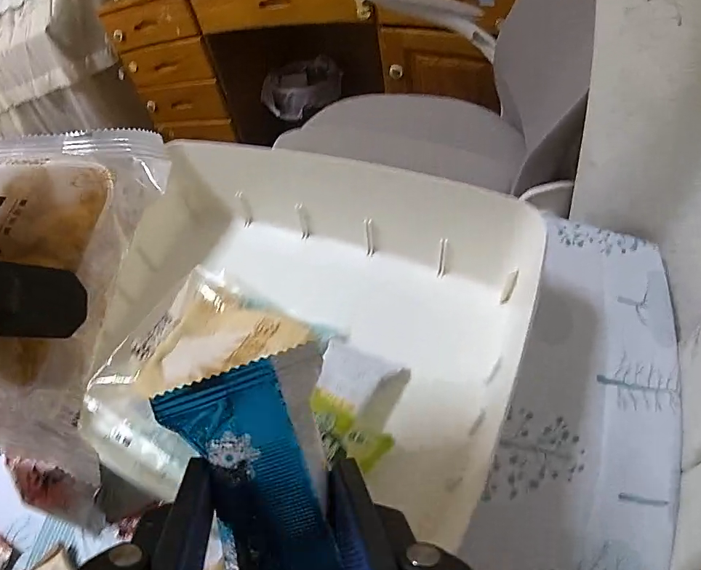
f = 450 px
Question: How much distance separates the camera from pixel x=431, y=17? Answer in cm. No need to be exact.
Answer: 74 cm from the camera.

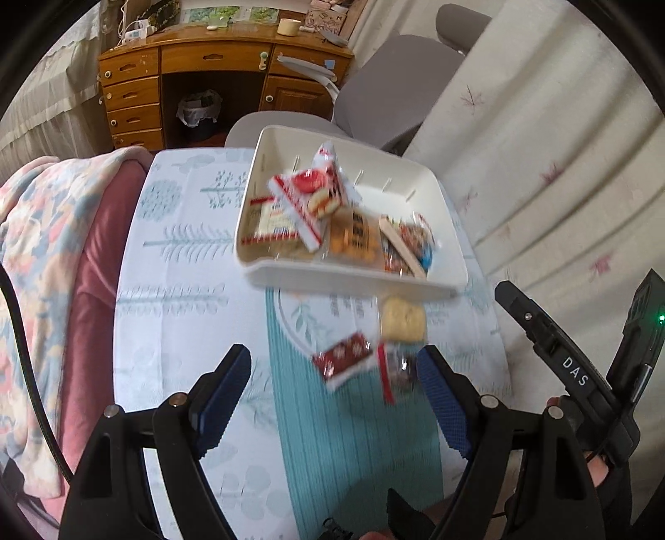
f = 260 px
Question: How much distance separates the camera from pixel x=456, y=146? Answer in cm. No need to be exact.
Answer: 48 cm from the camera.

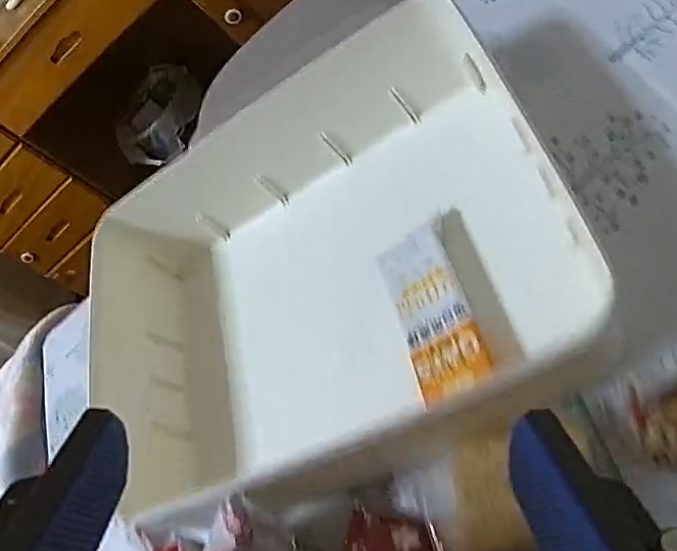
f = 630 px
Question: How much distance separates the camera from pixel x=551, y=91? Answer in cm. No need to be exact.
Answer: 38 cm from the camera.

